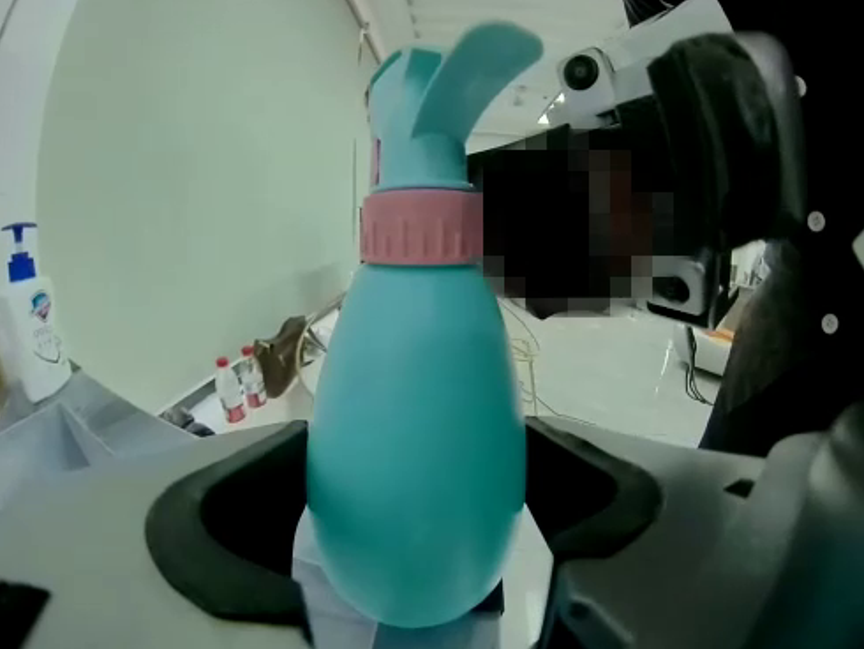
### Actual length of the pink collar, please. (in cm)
3.8

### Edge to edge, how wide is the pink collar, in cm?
2.2

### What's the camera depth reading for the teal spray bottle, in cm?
7.0

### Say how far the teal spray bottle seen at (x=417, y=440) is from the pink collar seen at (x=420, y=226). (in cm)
6.1

